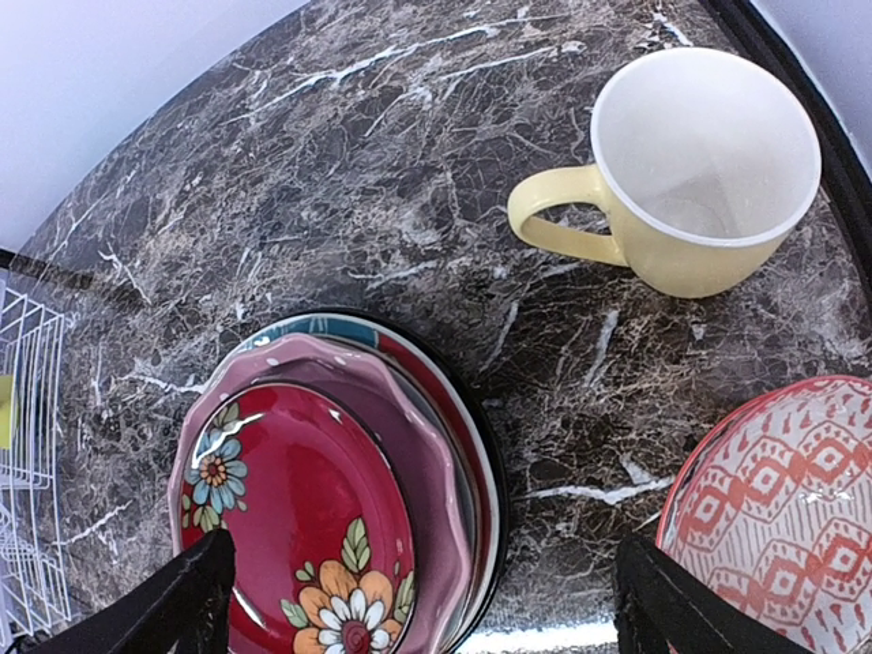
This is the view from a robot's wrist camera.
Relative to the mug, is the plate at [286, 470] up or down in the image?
down

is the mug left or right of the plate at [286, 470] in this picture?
right

